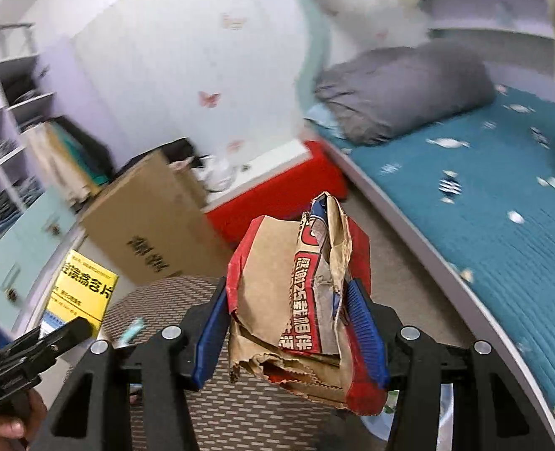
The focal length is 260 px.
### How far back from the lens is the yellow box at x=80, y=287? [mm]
166 mm, roughly.

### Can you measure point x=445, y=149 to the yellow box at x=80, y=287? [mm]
Straight line: 1088 mm.

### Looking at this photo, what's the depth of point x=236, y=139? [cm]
It's 159.2 cm away.

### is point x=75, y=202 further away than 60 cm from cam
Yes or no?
yes

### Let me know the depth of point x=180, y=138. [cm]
148.2 cm.

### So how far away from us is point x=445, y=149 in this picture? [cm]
Approximately 80.7 cm.

